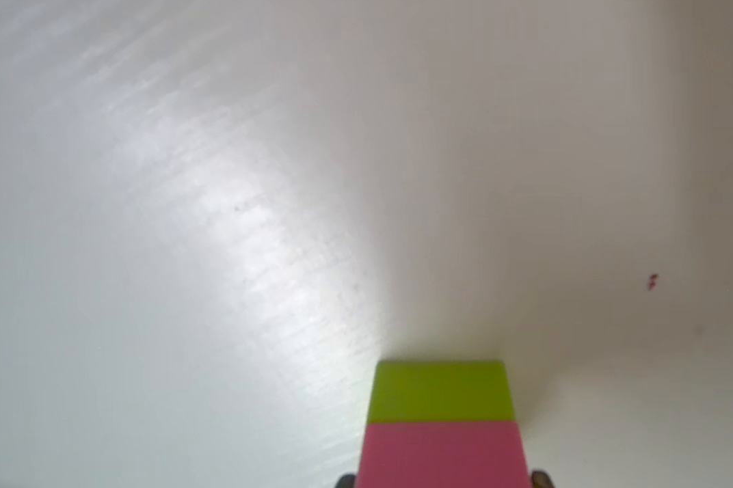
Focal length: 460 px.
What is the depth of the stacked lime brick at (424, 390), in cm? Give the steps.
Actual size ≈ 3.1 cm
Opposite edges: (372, 392), (509, 389)
Apparent size = √((509 - 372)² + (392 - 389)²) = 137 px
Distance from the camera = focal length · actual size / apparent size = 460 · 3.1 / 137 = 10.4 cm
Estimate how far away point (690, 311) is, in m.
0.12
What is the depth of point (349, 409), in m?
0.12
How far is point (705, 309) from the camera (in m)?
0.12
